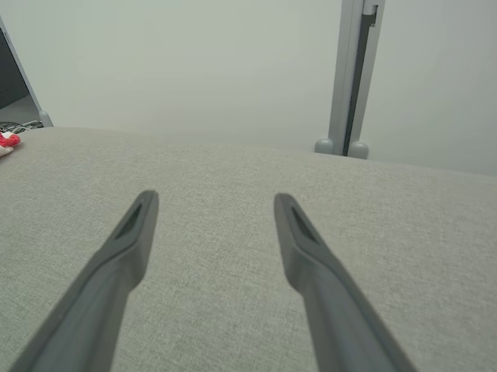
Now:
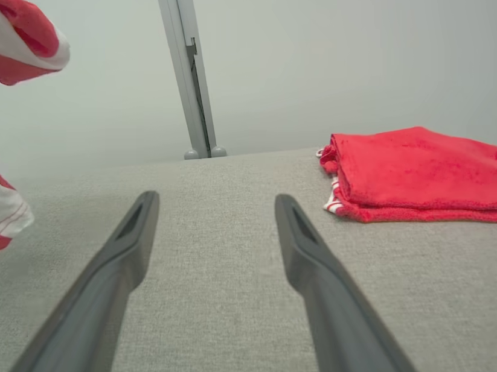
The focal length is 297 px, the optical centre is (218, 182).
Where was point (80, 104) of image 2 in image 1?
[219, 64]
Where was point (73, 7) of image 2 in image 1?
out of view
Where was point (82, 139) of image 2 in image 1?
[211, 102]
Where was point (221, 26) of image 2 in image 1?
out of view
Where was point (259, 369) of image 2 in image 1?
out of view
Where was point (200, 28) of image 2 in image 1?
out of view
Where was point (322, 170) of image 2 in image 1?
out of view
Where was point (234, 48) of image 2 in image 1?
[426, 25]
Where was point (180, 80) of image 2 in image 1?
[342, 55]
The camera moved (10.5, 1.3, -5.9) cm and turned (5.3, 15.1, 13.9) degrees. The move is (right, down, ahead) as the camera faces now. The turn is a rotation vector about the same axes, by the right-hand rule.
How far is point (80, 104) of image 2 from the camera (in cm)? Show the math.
In image 1: (219, 64)
Lens distortion: small
Without the rotation = (219, 64) rotated by (-5.3, -15.1, -13.9) degrees = (115, 103)
Disparity in x = 115 - 80 = 35 px
Pixels from centre = 115 - 218 = -103 px
Depth = (focal length · move right - pixels from centre · move ahead) / disparity = (297 · 10.5 - (-103) · (-5.9)) / 35 = (3118.5 - 607.7) / 35 = 2510.8 / 35 = 71.7 cm
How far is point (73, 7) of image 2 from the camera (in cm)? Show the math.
In image 1: out of view, so can't triangulate
Estimated depth ≈ 60.1 cm
